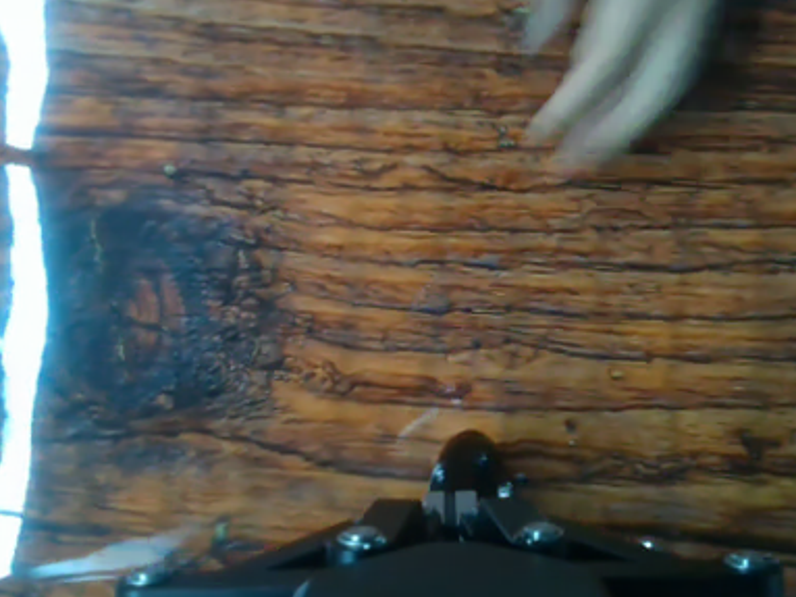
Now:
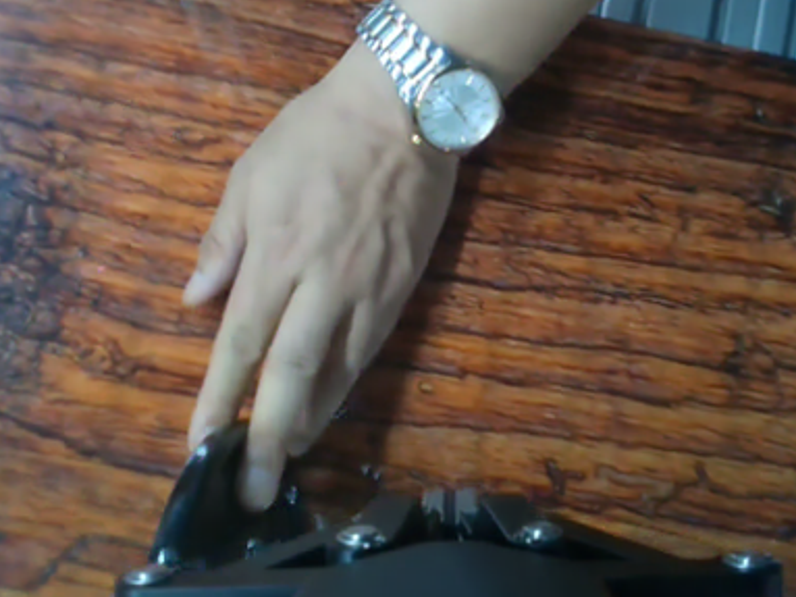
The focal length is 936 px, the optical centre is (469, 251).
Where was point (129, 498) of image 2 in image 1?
[363, 499]
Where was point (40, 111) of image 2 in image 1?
[234, 162]
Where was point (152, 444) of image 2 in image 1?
[376, 449]
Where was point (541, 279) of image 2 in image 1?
[716, 257]
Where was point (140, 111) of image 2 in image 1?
[321, 149]
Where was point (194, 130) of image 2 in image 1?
[371, 159]
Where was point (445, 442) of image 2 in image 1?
[640, 422]
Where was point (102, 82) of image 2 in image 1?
[285, 127]
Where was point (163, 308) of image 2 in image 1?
[368, 329]
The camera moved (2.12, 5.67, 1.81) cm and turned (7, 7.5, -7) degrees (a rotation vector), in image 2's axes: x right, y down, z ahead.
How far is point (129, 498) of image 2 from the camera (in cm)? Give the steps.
Same point in image 1: (363, 499)
Lens distortion: small
With the camera's turn undone = (363, 499) rotated by (-7, -7.5, 7) degrees = (190, 611)
Parallax in y = 611 - 498 = 113 px
Pixels from centre = 611 - 251 = 360 px
Depth = (focal length * move down - pixels from centre * move ahead) / parallax = (936 * 5.67 - 360 * 1.81) / 113 = (5307.12 - 651.6) / 113 = 4655.52 / 113 = 41.2 cm
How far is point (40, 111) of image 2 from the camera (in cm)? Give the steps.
Same point in image 1: (234, 162)
Lens distortion: small
With the camera's turn undone = (234, 162) rotated by (-7, -7.5, 7) degrees = (107, 239)
Parallax in y = 239 - 111 = 128 px
Pixels from centre = 239 - 251 = -12 px
Depth = (focal length * move down - pixels from centre * move ahead) / parallax = (936 * 5.67 - (-12) * 1.81) / 128 = (5307.12 - (-21.72)) / 128 = 5328.84 / 128 = 41.6 cm
